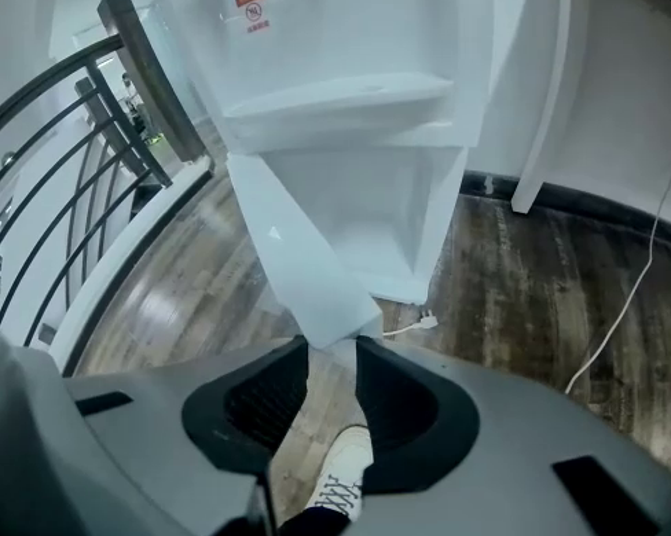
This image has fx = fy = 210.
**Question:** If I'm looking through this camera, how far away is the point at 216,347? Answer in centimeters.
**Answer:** 53.0 centimeters.

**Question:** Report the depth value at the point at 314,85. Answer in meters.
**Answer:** 0.159 meters.

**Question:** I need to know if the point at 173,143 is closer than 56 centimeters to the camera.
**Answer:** No.

